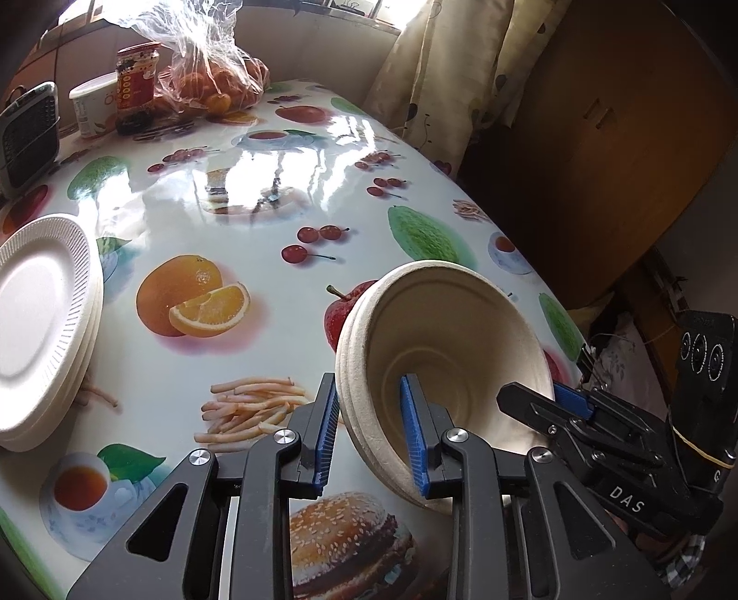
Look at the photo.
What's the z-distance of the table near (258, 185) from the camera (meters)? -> 0.240
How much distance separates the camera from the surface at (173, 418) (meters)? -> 0.118
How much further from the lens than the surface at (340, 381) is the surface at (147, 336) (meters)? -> 0.033
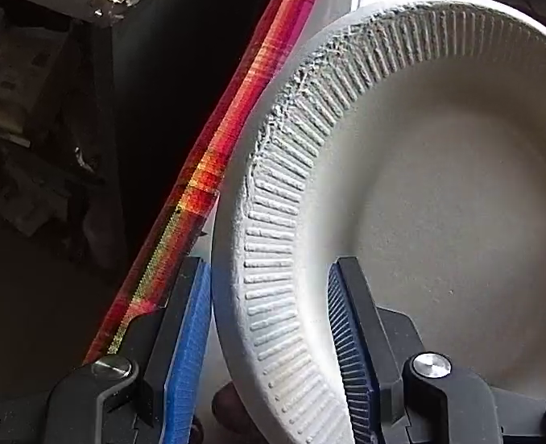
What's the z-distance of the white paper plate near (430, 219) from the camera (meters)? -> 0.159
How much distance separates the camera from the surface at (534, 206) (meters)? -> 0.170
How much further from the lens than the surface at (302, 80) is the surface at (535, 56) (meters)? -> 0.020
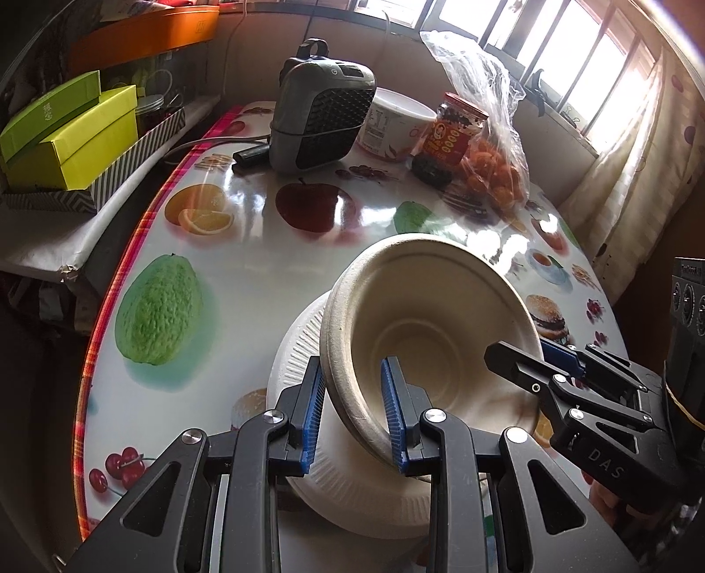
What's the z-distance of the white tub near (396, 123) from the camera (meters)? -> 0.307
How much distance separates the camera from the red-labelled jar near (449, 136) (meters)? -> 0.291
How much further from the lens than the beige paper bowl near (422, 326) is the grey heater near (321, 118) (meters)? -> 0.047
